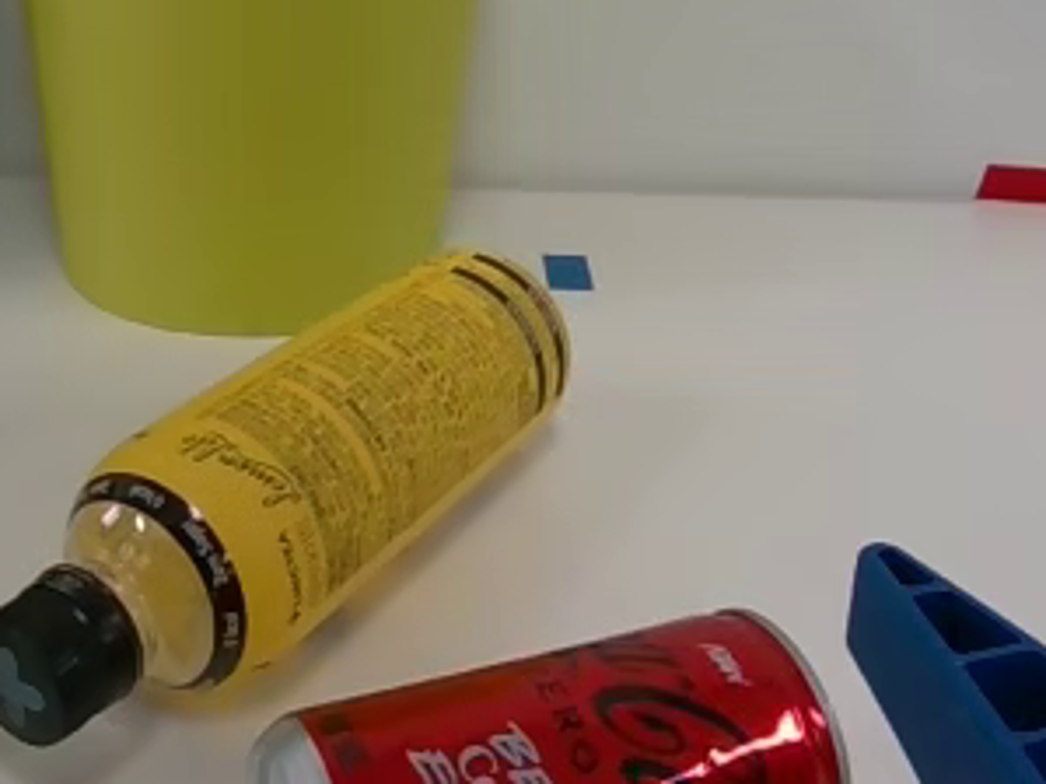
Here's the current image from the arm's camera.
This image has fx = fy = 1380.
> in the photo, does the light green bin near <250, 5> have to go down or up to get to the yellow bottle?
down
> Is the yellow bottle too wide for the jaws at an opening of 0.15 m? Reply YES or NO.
NO
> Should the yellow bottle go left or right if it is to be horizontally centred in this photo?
right
